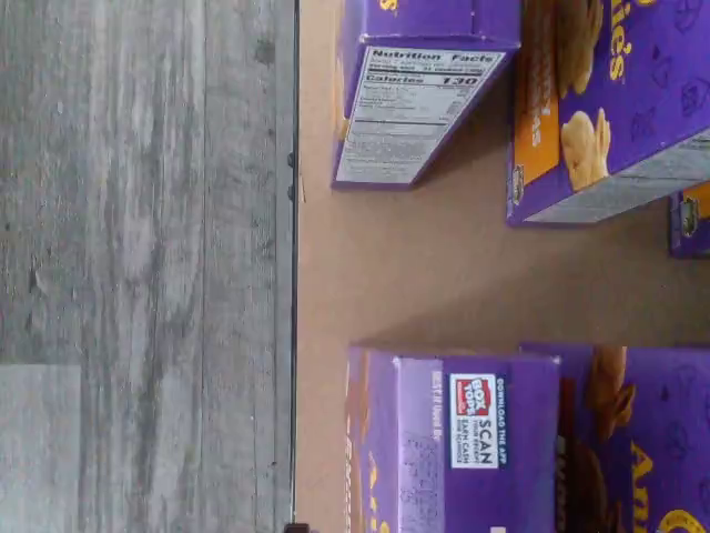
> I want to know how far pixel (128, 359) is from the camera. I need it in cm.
44.1 cm
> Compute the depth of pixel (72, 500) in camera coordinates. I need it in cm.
43.2 cm
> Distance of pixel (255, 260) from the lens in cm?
45.1 cm
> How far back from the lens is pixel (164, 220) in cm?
44.9 cm
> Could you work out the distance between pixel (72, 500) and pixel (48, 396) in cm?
6.8 cm
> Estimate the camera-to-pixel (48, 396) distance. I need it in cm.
43.6 cm
